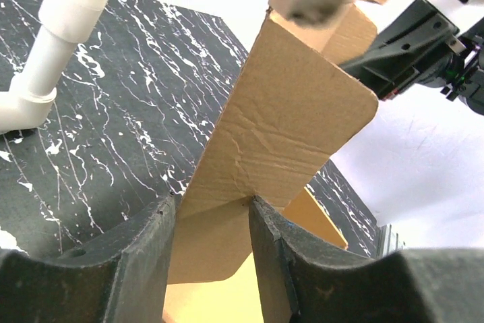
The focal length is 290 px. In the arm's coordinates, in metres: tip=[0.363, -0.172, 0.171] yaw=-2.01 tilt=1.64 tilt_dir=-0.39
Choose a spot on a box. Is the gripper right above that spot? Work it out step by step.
Box: pixel (299, 106)
Spot straight below the gripper: (211, 198)
Offset right in the image: about -0.002 m
Offset up in the image: about 0.008 m
Image right, in the arm's axes = (cos(yaw), sin(yaw)) = (cos(-2.01), sin(-2.01)) = (-0.425, -0.905)
Image up, in the arm's axes = (-sin(yaw), cos(yaw)) = (0.905, -0.425)
Move = offset right * image right + offset up * image up = -0.002 * (-0.425, -0.905) + 0.008 * (0.905, -0.425) = (0.008, -0.002) m
Goal = tip + move = (0.363, -0.172) + (0.008, -0.002) = (0.371, -0.174) m
Length of the move = sqrt(0.008^2 + (-0.002)^2) = 0.008 m
Lined up (within 0.02 m)? 0.008 < 0.02, so yes
